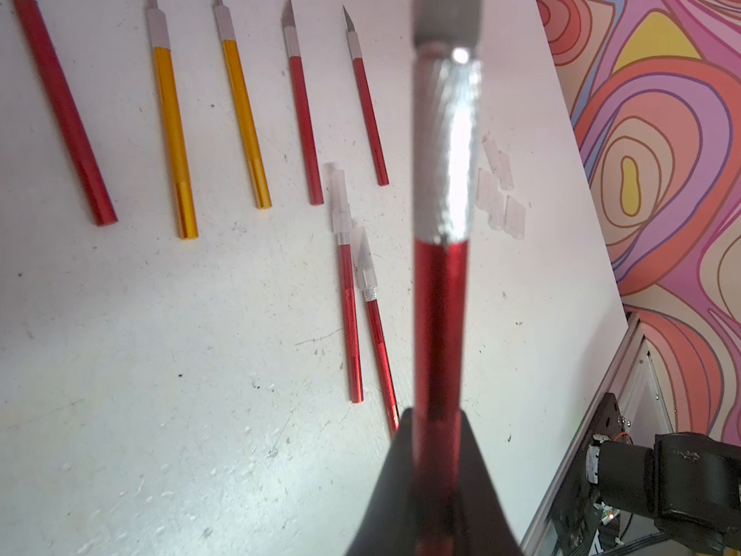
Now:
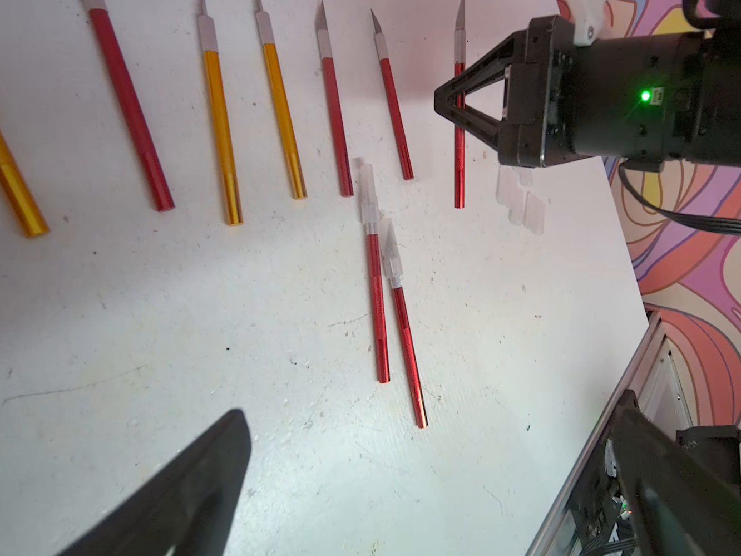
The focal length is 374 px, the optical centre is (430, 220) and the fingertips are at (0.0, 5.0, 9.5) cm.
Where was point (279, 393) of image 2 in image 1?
[240, 420]
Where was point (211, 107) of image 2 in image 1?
[162, 109]
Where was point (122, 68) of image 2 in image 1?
[54, 65]
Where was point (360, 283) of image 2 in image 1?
[330, 297]
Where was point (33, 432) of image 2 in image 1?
out of view
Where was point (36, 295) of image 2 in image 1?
out of view
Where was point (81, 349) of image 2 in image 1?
[1, 386]
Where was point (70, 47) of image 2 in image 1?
out of view
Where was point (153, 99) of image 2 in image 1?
[93, 101]
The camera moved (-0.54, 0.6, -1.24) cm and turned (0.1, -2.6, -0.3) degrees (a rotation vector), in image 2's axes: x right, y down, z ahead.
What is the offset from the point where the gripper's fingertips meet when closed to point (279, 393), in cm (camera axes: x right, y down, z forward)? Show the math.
Match in image 1: (240, 420)
Lens distortion: small
Without the rotation = (240, 420) rotated by (-0.1, 2.6, 0.3) degrees = (260, 416)
Shift in y = 416 − 393 = 23 px
Pixels from centre = 416 − 220 = 196 px
Depth = (focal length × move down − pixels from centre × move ahead) / shift = (374 × 0.6 − 196 × (-1.24)) / 23 = (224.4 − (-243.04)) / 23 = 467.44 / 23 = 20.3 cm
Right of the camera ≈ -8.2 cm
Down from the camera ≈ 8.8 cm
From the fingertips = (right, down, depth) − fingertips = (-8.2, 8.8, 20.3) − (0.0, 5.0, 9.5) = (-8.2, 3.8, 10.8) cm
If I closed now, would that point be between the fingertips? no
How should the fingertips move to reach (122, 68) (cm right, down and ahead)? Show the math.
Match in image 1: (54, 65)
Lens distortion: small
Without the rotation = (54, 65) rotated by (-0.1, 2.6, 0.3) degrees = (88, 71)
Shift in x = 88 − 122 = -34 px
Pixels from centre = 88 − 430 = -342 px
Depth = (focal length × move right − pixels from centre × move ahead) / shift = (374 × (-0.54) − (-342) × (-1.24)) / (-34) = (-201.96 − 424.08) / (-34) = -626.04 / (-34) = 18.4 cm
Right of the camera ≈ -15.2 cm
Down from the camera ≈ -7.0 cm
From the fingertips = (right, down, depth) − fingertips = (-15.2, -7.0, 18.4) − (0.0, 5.0, 9.5) = (-15.2, -12.0, 8.9) cm
If I closed now, would that point be between the fingertips? no
